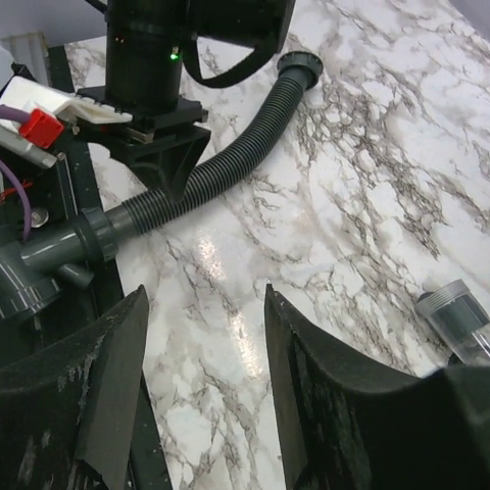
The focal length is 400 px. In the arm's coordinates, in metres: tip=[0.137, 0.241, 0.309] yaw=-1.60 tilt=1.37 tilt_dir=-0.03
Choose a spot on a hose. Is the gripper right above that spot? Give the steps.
Hose: pixel (150, 209)
Going straight down, the gripper lands at: (208, 406)
Gap right in the picture ≈ -0.071 m
Gap up in the picture ≈ 0.215 m
Picture right, in the arm's axes = (cos(yaw), sin(yaw)) = (cos(-1.60), sin(-1.60)) = (-0.029, -1.000)
Picture up, in the arm's axes = (-sin(yaw), cos(yaw)) = (1.000, -0.029)
Move = gap right × picture right + gap up × picture up = -0.071 × (-0.029, -1.000) + 0.215 × (1.000, -0.029) = (0.217, 0.065) m
Target = tip + move = (0.137, 0.241) + (0.217, 0.065) = (0.354, 0.306) m
Length of the move = √(0.217² + 0.065²) = 0.227 m
Lined up (within 0.02 m)? 0.227 ≥ 0.02, so no
